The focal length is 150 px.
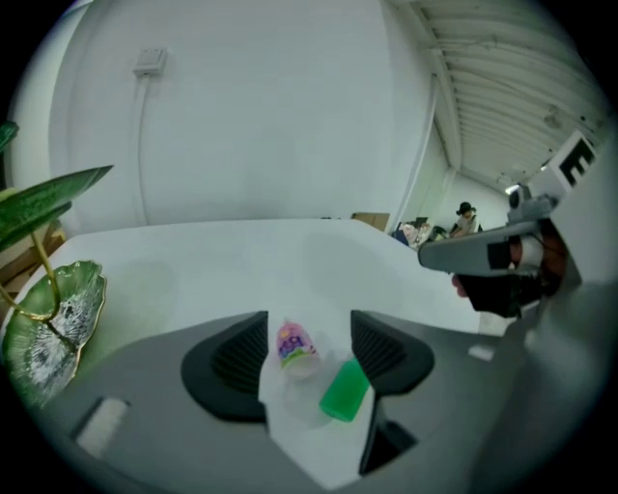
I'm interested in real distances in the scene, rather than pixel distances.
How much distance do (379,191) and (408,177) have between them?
60.4cm

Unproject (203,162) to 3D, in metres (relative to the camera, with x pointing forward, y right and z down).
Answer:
(0.364, -0.337, -0.247)

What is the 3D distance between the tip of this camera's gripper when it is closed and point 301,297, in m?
0.113

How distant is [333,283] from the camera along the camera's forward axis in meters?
0.259

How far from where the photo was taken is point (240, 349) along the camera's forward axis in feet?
0.199

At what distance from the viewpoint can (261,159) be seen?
470 mm

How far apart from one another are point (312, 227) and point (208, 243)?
0.314 m

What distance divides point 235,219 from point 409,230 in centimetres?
297.3

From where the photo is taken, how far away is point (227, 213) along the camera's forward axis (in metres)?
0.490

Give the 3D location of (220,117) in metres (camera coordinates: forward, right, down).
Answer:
(0.323, -0.276, -0.382)

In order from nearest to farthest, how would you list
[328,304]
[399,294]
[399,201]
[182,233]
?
1. [328,304]
2. [399,294]
3. [182,233]
4. [399,201]

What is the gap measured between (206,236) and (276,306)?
0.825ft

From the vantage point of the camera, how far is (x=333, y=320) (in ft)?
0.615

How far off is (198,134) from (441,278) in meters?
0.848

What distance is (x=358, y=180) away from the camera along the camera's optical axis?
82.9 cm

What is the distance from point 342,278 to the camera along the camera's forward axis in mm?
276

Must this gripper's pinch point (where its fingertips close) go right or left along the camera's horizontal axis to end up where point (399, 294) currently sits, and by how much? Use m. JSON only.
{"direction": "right", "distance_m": 0.171}

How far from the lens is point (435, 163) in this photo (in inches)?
84.11

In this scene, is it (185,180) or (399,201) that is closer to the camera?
(185,180)

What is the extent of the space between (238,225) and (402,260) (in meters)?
0.498

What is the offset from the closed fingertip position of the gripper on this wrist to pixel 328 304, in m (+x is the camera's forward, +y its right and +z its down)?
(0.103, 0.020, 0.045)

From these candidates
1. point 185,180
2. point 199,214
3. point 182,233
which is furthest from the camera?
point 199,214

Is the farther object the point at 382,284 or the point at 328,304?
the point at 382,284

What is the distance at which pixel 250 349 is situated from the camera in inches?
2.77

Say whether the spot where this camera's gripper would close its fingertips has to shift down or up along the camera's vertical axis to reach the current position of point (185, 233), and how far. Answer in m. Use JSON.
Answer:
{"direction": "up", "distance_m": 0.073}

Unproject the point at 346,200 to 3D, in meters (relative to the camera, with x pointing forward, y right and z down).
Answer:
(0.843, 0.214, -0.246)
